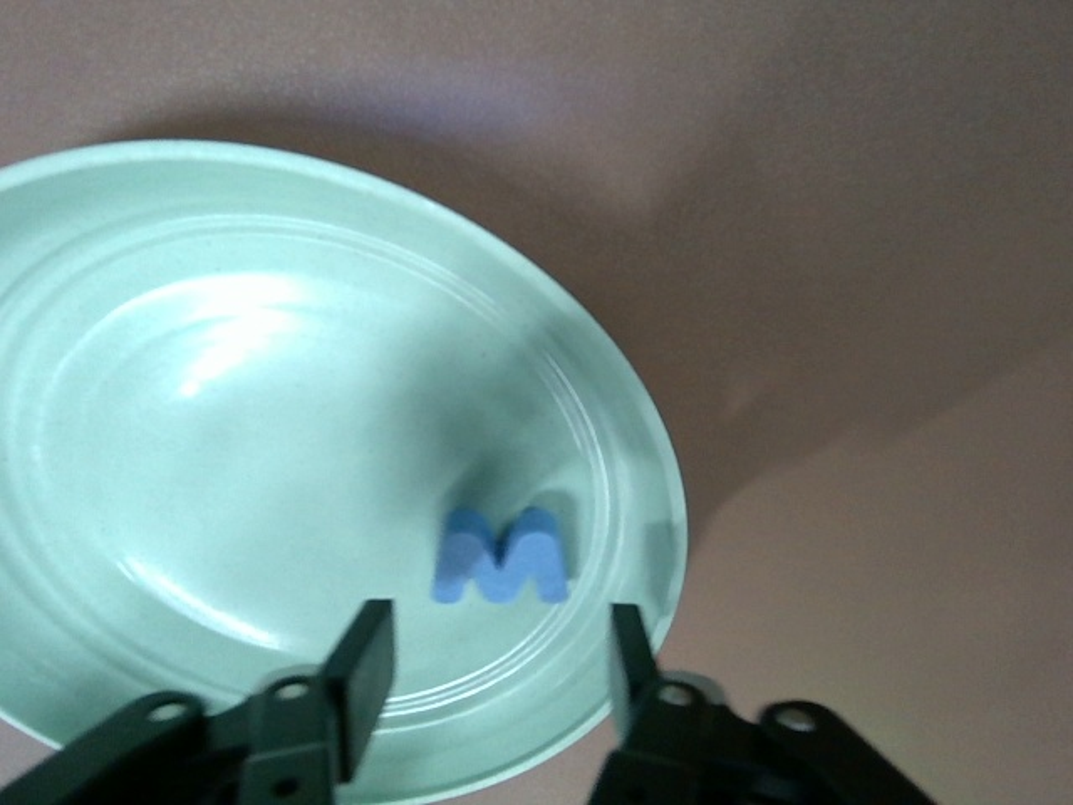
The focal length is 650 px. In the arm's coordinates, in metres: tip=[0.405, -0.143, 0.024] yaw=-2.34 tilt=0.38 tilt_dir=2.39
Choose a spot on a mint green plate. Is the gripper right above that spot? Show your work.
Mint green plate: pixel (274, 361)
Spot straight below the gripper: (504, 593)
Offset right in the image ≈ -0.053 m
Offset up in the image ≈ 0.070 m
Image right, in the arm's axes = (cos(yaw), sin(yaw)) = (cos(-2.34), sin(-2.34)) = (-0.696, -0.718)
Image up, in the arm's axes = (-sin(yaw), cos(yaw)) = (0.718, -0.696)
Move = offset right × image right + offset up × image up = -0.053 × (-0.696, -0.718) + 0.070 × (0.718, -0.696) = (0.087, -0.011) m
New position = tip + move = (0.405, -0.143) + (0.087, -0.011) = (0.492, -0.154) m
Length of the move = √(0.087² + (-0.011)²) = 0.088 m
Lined up (within 0.02 m)? 0.088 ≥ 0.02, so no
